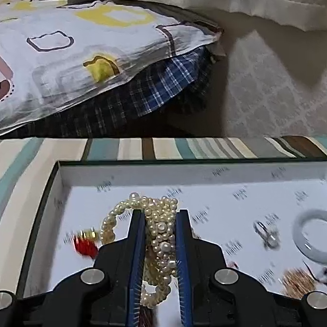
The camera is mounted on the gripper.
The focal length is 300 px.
1. Can you tell how far the point at (203, 192) is from the camera? Reply in plain English.
The camera is 32.2 centimeters from the point at (203, 192).
2. how much deeper in the frame is the point at (273, 82) than the point at (124, 318)
Reply in plain English.
The gap is 81.4 centimeters.
3. Looking at this photo, what's the depth of the point at (304, 255)? Reply in plain English.
Looks like 25.5 centimeters.
4. Does the camera see the point at (288, 77) from a shorter distance than the point at (326, 139)? Yes or no?
no
5. Tell me the distance between the point at (178, 17) and the point at (304, 255). Reply in plain English.
About 89.3 centimeters, straight-line.
